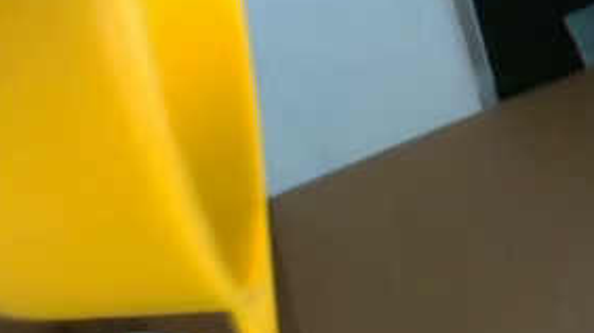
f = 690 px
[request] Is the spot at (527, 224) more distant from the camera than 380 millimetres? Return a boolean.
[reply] True
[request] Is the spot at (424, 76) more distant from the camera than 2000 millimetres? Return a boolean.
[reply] False
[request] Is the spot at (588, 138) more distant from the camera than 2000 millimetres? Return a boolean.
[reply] False
